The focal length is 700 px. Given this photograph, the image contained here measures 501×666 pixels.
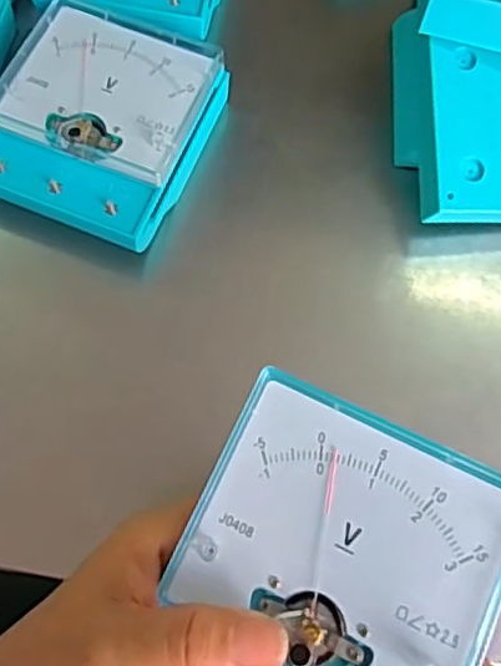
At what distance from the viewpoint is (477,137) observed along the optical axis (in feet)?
1.145

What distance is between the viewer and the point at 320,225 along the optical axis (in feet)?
1.214

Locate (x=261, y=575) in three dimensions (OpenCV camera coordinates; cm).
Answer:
(0.3, 7.9, 24.1)

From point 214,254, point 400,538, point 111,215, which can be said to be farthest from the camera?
point 214,254

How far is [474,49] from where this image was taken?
1.142 ft

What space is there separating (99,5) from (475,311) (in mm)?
258

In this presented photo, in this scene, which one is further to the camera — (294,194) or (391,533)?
(294,194)

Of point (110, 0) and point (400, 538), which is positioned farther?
point (110, 0)

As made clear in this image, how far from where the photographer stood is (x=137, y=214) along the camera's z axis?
1.103ft

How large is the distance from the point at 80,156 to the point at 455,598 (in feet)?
0.826

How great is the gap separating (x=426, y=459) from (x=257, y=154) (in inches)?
7.94

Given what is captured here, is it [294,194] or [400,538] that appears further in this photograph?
[294,194]

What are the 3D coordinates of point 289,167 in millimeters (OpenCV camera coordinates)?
(21, -90, 376)

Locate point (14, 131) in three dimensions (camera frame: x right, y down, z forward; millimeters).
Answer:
(-118, -101, 341)

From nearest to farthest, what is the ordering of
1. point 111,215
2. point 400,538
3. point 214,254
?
point 400,538 < point 111,215 < point 214,254

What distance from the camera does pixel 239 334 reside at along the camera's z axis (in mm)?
368

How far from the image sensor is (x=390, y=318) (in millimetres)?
360

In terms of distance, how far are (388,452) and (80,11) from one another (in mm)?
278

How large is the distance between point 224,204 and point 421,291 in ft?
0.369

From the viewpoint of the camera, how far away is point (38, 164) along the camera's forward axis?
33.9 centimetres

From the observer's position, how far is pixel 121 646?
8.61 inches

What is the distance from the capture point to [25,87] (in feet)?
1.138

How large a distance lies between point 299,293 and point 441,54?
5.56 inches
